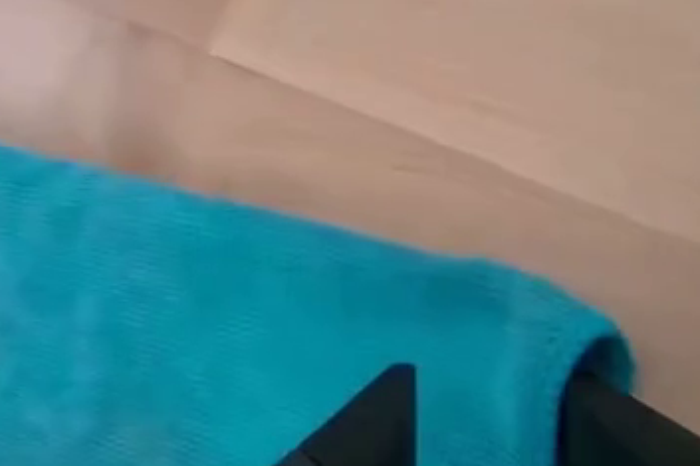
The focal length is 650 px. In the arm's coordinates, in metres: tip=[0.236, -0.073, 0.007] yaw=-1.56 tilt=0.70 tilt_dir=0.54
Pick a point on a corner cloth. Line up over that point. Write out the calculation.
Corner cloth: at (488, 391)
Spot straight below the gripper: (534, 391)
Error right in the picture ~ -0.008 m
Error up in the picture ~ 0.000 m
Picture right, in the arm's axes = (cos(yaw), sin(yaw)) = (cos(-1.56), sin(-1.56)) = (0.011, -1.000)
Picture up, in the arm's axes = (-sin(yaw), cos(yaw)) = (1.000, 0.011)
Move = error right * picture right + error up * picture up = -0.008 * (0.011, -1.000) + 0.000 * (1.000, 0.011) = (0.000, 0.008) m
Target = tip + move = (0.236, -0.073) + (0.000, 0.008) = (0.236, -0.065) m
Length of the move = sqrt(0.000**2 + 0.008**2) = 0.008 m
Lined up already (within 0.02 m)? 0.008 < 0.02, so yes
